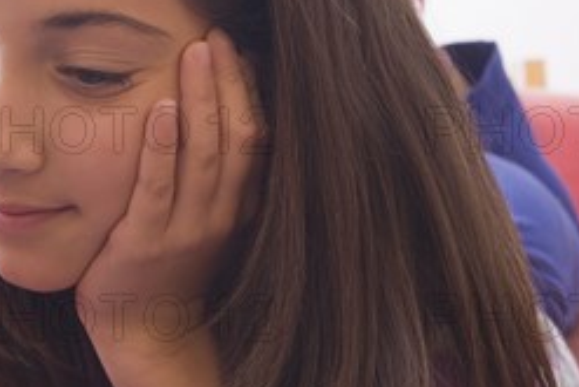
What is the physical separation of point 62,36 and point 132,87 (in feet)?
0.13

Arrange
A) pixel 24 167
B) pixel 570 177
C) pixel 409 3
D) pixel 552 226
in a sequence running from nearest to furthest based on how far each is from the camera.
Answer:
pixel 24 167 < pixel 409 3 < pixel 552 226 < pixel 570 177

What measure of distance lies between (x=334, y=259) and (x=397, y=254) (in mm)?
34

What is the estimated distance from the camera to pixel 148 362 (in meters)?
0.62

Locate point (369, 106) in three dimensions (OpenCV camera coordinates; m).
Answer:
(0.04, -0.04, 0.67)

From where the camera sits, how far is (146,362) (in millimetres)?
622

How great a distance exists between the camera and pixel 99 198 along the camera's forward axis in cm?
62

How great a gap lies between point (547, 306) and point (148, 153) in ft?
1.96

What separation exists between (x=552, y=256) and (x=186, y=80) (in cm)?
62

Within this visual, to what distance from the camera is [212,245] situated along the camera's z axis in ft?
2.14

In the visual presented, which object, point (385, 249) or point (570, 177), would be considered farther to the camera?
point (570, 177)

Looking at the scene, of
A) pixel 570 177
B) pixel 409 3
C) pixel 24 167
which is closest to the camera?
pixel 24 167

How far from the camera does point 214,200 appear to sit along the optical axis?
0.63 meters

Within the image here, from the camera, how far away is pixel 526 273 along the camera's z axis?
737 mm

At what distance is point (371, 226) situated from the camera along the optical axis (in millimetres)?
653

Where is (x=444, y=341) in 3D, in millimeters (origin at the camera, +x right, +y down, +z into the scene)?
(79, 76, 692)

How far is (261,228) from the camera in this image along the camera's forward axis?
2.11 feet

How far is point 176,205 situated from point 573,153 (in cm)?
112

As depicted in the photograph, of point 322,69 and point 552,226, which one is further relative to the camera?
point 552,226

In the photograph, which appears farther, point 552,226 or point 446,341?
point 552,226

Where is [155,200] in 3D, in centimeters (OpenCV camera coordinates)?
(-6, 0, 62)

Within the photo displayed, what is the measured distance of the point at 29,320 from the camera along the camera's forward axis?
2.44ft

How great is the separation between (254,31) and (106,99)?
0.33ft
